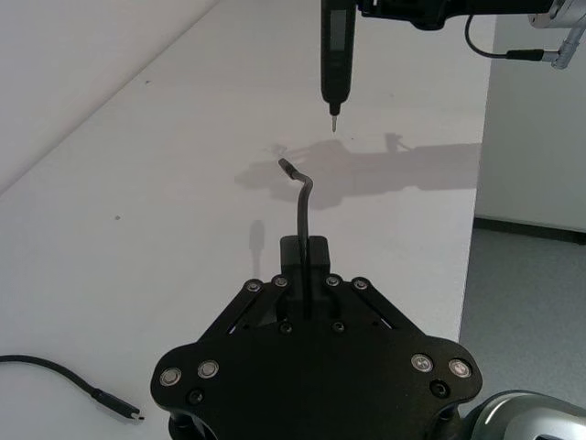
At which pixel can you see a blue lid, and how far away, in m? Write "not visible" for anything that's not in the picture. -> not visible
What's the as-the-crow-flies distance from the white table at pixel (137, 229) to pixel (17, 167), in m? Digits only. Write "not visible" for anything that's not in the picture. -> 0.22
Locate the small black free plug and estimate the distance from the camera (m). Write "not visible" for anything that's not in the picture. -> (287, 167), 0.37 m
